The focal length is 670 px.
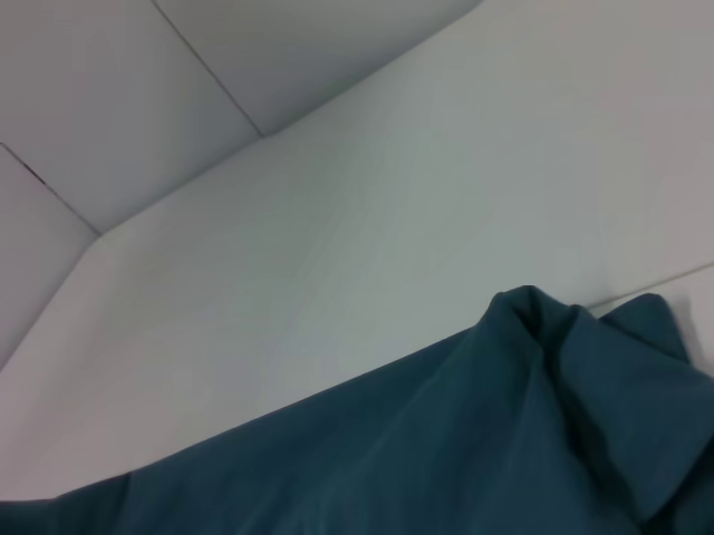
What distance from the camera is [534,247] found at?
0.42 meters

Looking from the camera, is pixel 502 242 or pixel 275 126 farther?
pixel 275 126

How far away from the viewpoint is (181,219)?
98.2 centimetres

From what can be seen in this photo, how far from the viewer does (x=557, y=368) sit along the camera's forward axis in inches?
11.75

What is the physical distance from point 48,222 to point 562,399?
106.4cm

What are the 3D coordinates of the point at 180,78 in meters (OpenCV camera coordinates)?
(-0.264, -0.275, 0.977)

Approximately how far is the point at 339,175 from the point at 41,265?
2.104ft

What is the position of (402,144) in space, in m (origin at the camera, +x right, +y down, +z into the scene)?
(0.039, -0.126, 0.677)

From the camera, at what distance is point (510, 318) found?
0.31 m

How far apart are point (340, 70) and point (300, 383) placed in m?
0.57

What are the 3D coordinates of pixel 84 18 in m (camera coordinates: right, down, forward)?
(-0.386, -0.348, 0.943)

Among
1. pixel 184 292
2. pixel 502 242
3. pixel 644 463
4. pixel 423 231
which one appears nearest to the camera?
pixel 644 463

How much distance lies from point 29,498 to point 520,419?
0.51 metres

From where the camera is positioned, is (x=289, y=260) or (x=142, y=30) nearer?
(x=289, y=260)

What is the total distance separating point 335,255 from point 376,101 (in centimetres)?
30.5

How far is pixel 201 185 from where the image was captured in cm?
104.6

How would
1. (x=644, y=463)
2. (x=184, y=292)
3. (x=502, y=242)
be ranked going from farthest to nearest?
(x=184, y=292), (x=502, y=242), (x=644, y=463)

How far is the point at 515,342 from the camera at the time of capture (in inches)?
12.10

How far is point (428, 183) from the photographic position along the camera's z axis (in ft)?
1.90

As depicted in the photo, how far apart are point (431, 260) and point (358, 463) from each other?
0.17 metres

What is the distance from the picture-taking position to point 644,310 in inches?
12.02

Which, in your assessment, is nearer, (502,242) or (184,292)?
(502,242)

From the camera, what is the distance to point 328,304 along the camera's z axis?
0.53 metres
